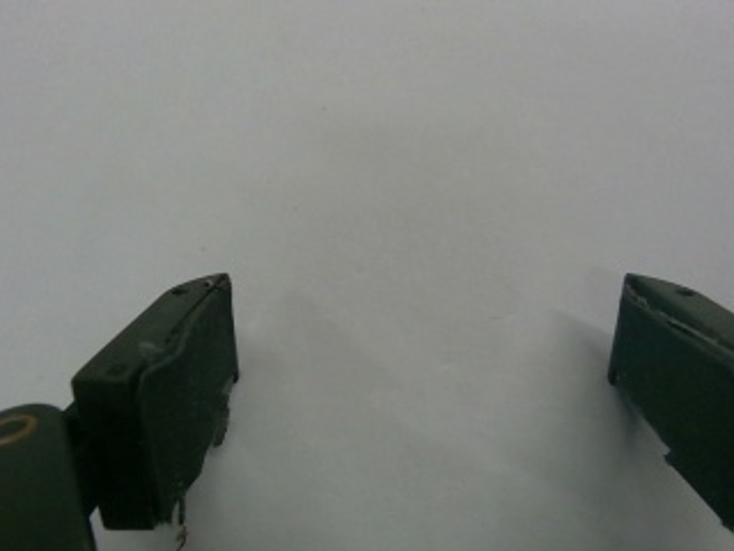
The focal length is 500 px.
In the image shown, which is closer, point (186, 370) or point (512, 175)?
point (186, 370)

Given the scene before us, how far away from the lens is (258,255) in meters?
0.127

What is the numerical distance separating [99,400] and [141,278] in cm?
6.5

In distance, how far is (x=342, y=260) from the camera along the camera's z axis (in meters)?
0.127

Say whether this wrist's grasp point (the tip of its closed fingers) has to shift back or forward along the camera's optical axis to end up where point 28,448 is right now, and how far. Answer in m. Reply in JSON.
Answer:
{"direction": "back", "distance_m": 0.053}

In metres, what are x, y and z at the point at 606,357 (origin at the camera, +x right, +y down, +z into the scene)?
(0.058, 0.020, 0.118)

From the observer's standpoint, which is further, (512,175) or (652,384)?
(512,175)

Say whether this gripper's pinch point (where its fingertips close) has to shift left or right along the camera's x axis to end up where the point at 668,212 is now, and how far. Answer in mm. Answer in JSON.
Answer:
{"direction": "right", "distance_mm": 71}

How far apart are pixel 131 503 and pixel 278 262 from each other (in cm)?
6.8

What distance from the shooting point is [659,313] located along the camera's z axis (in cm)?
8.0

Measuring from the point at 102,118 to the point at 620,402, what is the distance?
0.511 feet

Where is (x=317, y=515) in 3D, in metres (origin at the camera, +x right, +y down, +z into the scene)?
(-0.010, 0.047, 0.098)

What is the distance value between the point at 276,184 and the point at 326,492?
79mm

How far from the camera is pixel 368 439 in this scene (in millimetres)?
106

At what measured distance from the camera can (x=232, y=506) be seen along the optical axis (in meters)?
0.098

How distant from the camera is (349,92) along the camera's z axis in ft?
0.489

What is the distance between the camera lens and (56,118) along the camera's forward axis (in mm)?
146

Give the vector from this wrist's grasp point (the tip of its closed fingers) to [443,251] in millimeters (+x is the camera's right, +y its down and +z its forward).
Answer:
(8, -13, 17)

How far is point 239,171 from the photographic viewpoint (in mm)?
138

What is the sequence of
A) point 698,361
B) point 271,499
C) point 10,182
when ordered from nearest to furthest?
point 698,361, point 271,499, point 10,182

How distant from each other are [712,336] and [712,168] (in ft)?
0.312

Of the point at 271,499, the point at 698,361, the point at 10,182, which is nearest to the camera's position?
the point at 698,361

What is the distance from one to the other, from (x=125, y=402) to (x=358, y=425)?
5.5cm

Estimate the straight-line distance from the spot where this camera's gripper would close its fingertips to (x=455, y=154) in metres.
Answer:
0.051

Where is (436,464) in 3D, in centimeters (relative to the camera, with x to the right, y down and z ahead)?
(1.5, 4.0, 10.4)

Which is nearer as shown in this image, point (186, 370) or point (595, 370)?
point (186, 370)

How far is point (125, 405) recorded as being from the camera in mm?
64
